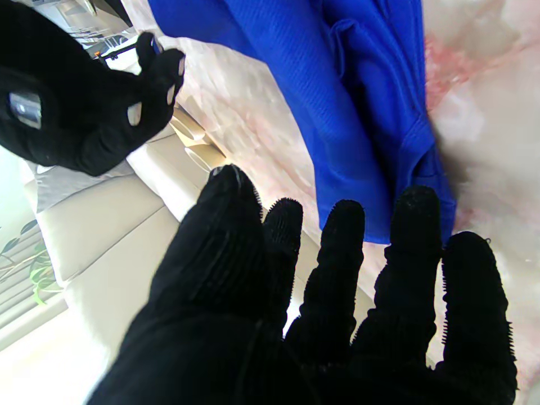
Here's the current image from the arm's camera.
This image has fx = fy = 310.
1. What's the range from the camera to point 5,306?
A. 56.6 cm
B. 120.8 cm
A. 56.6 cm
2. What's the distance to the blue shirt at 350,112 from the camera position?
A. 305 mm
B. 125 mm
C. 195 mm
C. 195 mm
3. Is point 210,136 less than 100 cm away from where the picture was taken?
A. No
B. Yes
B. Yes
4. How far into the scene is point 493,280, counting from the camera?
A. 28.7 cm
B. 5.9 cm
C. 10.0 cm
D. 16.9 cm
C. 10.0 cm
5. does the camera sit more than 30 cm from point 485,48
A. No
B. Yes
A. No
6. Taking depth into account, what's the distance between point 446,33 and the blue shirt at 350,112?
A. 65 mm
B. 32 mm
A. 65 mm
